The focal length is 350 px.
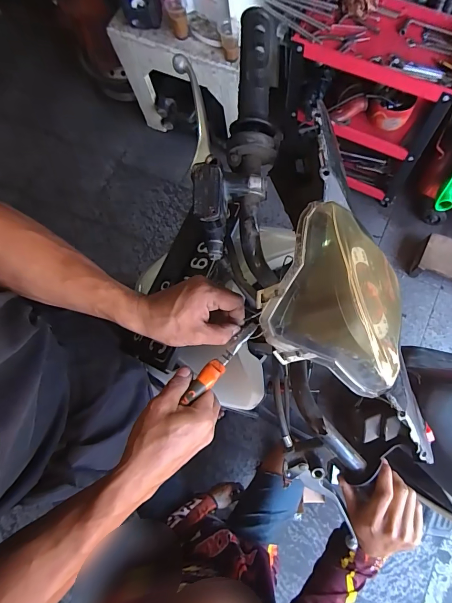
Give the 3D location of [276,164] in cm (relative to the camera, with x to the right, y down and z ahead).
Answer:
(6.8, -16.2, 43.7)

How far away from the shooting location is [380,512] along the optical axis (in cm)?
36.4

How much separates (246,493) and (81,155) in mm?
1504

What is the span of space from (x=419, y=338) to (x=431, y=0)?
103.5 centimetres

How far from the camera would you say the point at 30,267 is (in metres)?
0.399

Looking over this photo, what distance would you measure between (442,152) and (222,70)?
30.67 inches

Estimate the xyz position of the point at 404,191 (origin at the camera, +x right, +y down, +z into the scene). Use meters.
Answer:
(0.699, -0.413, 1.303)

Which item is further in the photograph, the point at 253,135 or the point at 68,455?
the point at 68,455

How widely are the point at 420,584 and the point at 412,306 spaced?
3.251ft

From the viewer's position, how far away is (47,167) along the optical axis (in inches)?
64.62

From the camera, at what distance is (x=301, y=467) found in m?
0.400

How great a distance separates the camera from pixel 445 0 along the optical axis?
3.211ft

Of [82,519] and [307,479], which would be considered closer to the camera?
[82,519]

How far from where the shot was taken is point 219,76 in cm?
122.5

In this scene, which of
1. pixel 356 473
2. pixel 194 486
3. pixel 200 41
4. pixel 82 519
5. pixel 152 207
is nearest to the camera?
pixel 82 519

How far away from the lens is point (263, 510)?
869 mm

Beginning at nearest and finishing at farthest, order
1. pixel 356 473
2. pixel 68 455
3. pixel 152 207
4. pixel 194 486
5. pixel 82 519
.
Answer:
pixel 82 519 → pixel 356 473 → pixel 68 455 → pixel 194 486 → pixel 152 207

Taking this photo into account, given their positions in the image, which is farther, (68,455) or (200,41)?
(200,41)

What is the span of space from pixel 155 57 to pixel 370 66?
70.9 cm

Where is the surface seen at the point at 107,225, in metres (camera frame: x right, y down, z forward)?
(-0.463, -0.292, 1.545)

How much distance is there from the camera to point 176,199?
154.0 centimetres

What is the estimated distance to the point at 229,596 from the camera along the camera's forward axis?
18.16 inches

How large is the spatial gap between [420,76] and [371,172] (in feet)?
1.487
